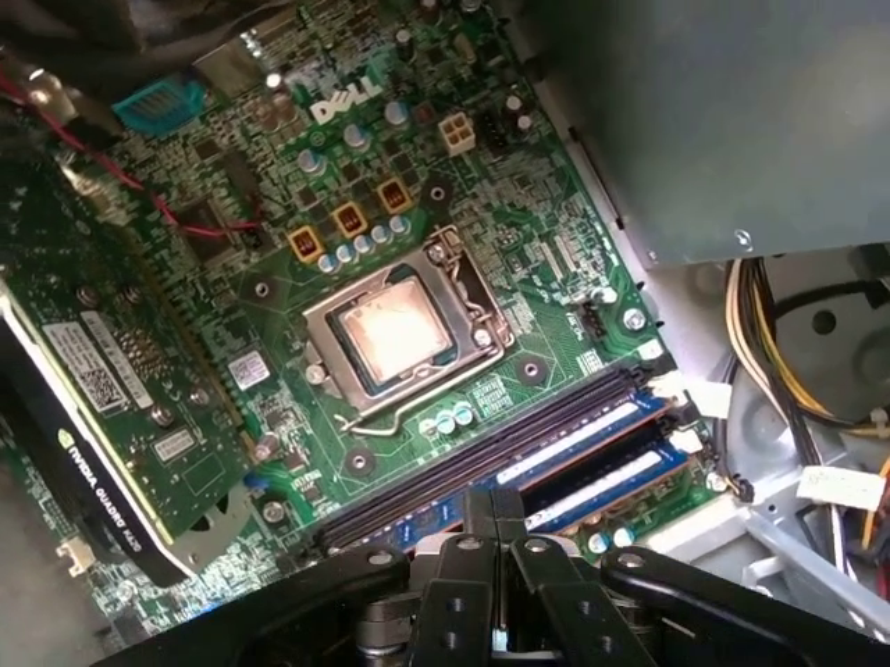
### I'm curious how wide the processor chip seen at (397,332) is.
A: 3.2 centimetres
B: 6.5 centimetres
A

